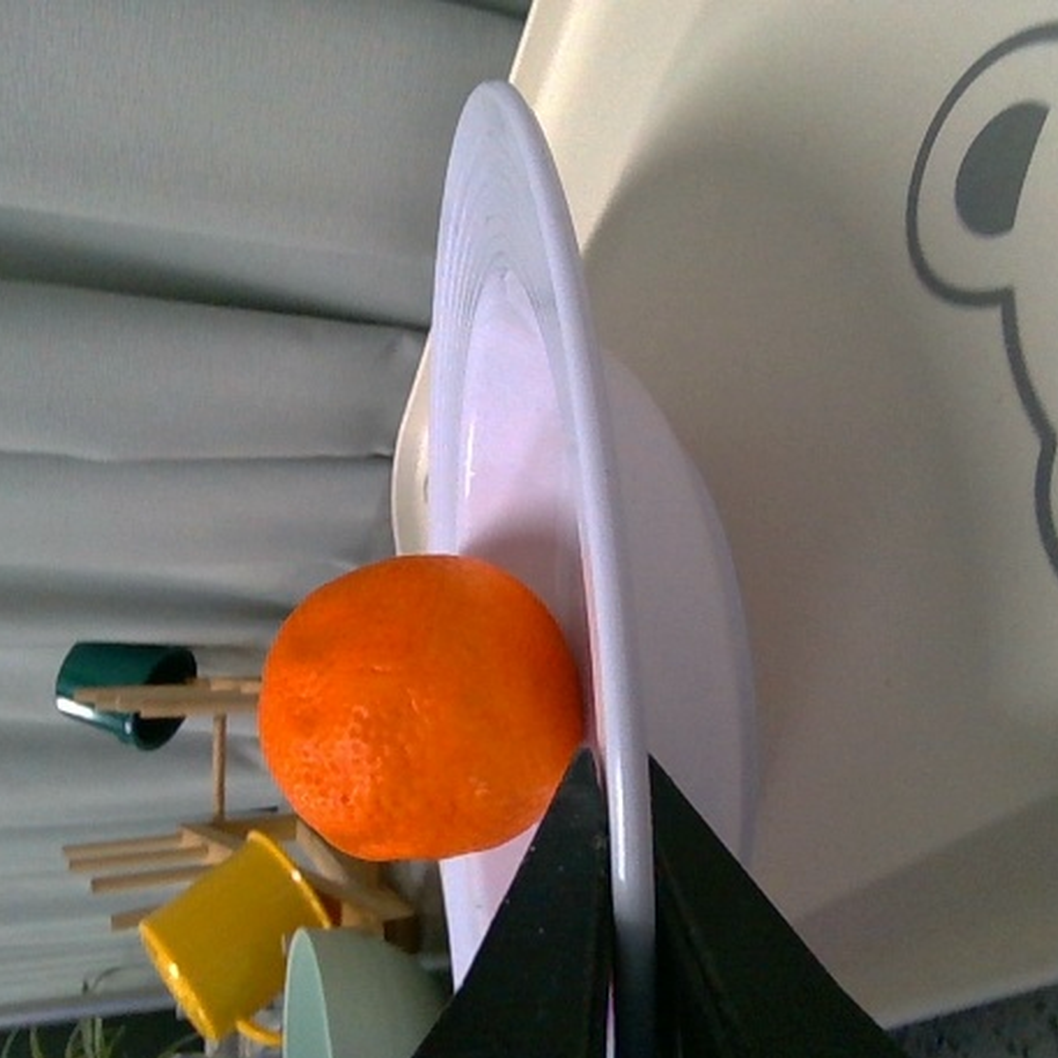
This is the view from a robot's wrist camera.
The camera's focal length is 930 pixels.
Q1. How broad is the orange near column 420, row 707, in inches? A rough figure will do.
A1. Roughly 2 in

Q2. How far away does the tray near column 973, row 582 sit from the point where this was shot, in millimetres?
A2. Roughly 117 mm

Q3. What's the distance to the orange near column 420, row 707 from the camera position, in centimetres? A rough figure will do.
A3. Roughly 14 cm

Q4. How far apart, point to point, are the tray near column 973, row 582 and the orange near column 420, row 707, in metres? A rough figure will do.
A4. Roughly 0.08 m

